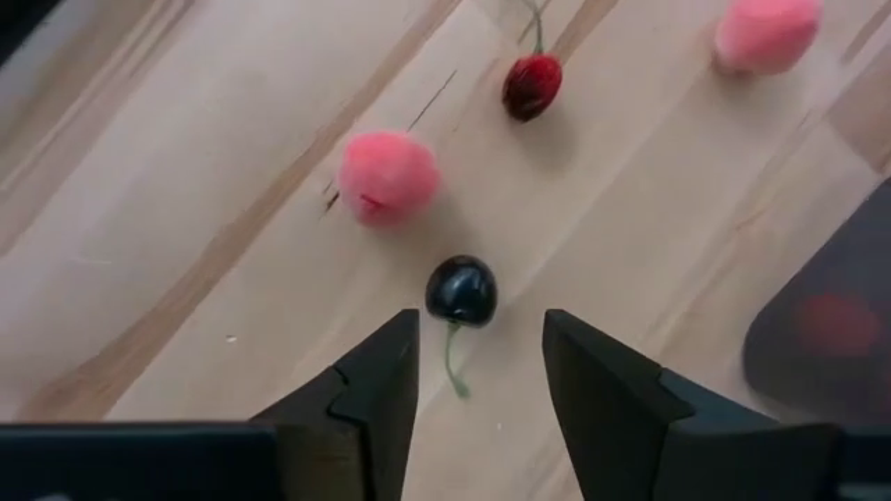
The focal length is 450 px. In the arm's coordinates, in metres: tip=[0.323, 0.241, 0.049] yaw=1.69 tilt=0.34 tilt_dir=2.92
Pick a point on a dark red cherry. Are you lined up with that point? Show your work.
Dark red cherry: at (531, 85)
Going straight down, the gripper lands at: (464, 308)
Error right in the picture ~ 0.023 m
Error up in the picture ~ 0.075 m
Picture right, in the arm's axes = (cos(yaw), sin(yaw)) = (cos(1.69), sin(1.69)) = (-0.119, 0.993)
Picture up, in the arm's axes = (-sin(yaw), cos(yaw)) = (-0.993, -0.119)
Move = error right * picture right + error up * picture up = 0.023 * (-0.119, 0.993) + 0.075 * (-0.993, -0.119) = (-0.077, 0.014) m
New position = tip + move = (0.323, 0.241) + (-0.077, 0.014) = (0.246, 0.255) m
Length of the move = sqrt((-0.077)**2 + 0.014**2) = 0.078 m
Lined up (within 0.02 m)? 0.078 >= 0.02, so no
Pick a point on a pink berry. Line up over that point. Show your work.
Pink berry: at (387, 176)
Going straight down, the gripper lands at: (464, 308)
Error right in the picture ~ -0.025 m
Error up in the picture ~ 0.042 m
Picture right, in the arm's axes = (cos(yaw), sin(yaw)) = (cos(1.69), sin(1.69)) = (-0.119, 0.993)
Picture up, in the arm's axes = (-sin(yaw), cos(yaw)) = (-0.993, -0.119)
Move = error right * picture right + error up * picture up = -0.025 * (-0.119, 0.993) + 0.042 * (-0.993, -0.119) = (-0.039, -0.030) m
New position = tip + move = (0.323, 0.241) + (-0.039, -0.030) = (0.284, 0.211) m
Length of the move = sqrt((-0.039)**2 + (-0.030)**2) = 0.049 m
Already lined up (within 0.02 m)? 0.049 >= 0.02, so no
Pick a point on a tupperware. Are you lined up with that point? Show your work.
Tupperware: at (836, 313)
Going straight down, the gripper lands at: (464, 308)
Error right in the picture ~ 0.146 m
Error up in the picture ~ -0.006 m
Picture right, in the arm's axes = (cos(yaw), sin(yaw)) = (cos(1.69), sin(1.69)) = (-0.119, 0.993)
Picture up, in the arm's axes = (-sin(yaw), cos(yaw)) = (-0.993, -0.119)
Move = error right * picture right + error up * picture up = 0.146 * (-0.119, 0.993) + (-0.006) * (-0.993, -0.119) = (-0.011, 0.146) m
New position = tip + move = (0.323, 0.241) + (-0.011, 0.146) = (0.312, 0.387) m
Length of the move = sqrt((-0.011)**2 + 0.146**2) = 0.146 m
Lined up (within 0.02 m)? 0.146 >= 0.02, so no
